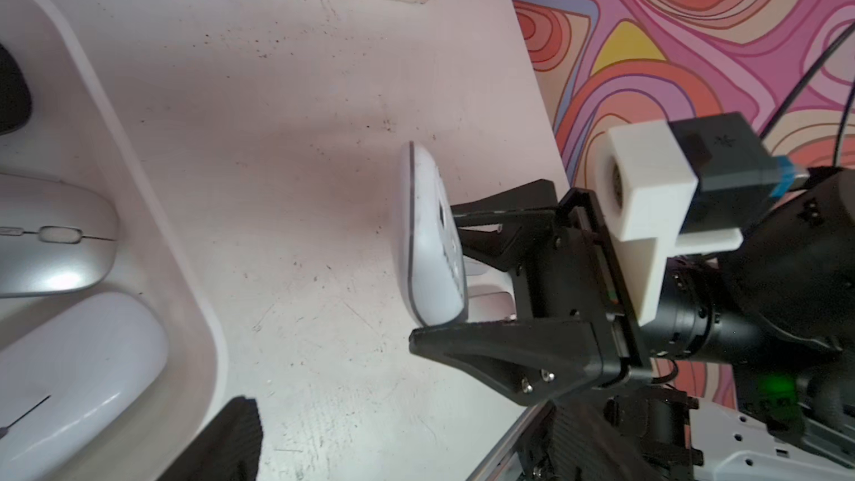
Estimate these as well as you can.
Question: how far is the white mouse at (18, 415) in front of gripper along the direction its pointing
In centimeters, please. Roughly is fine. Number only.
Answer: 5

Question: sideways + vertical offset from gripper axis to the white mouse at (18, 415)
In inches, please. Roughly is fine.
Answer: left: 7, down: 3

